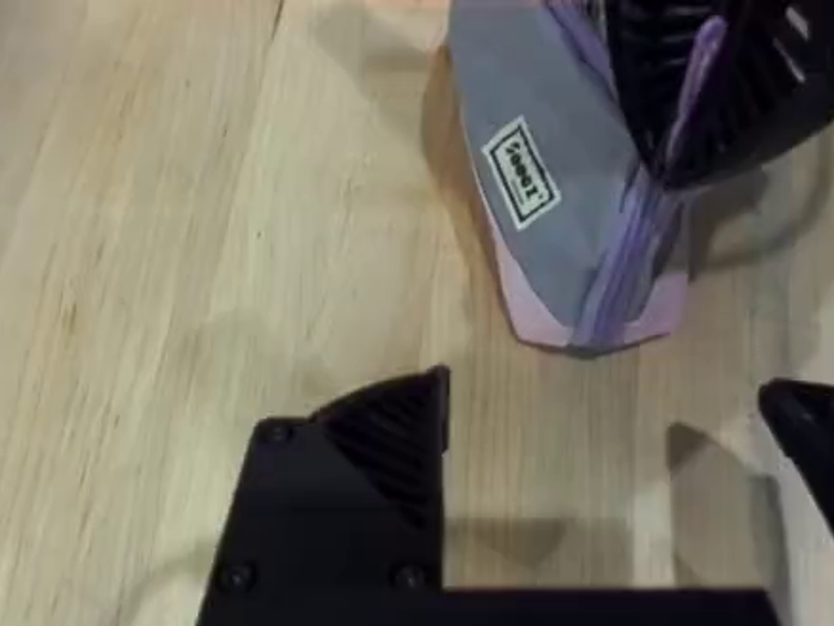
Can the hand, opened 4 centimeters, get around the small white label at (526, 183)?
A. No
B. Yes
B
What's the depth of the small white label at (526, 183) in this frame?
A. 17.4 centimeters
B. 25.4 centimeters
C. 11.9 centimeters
B
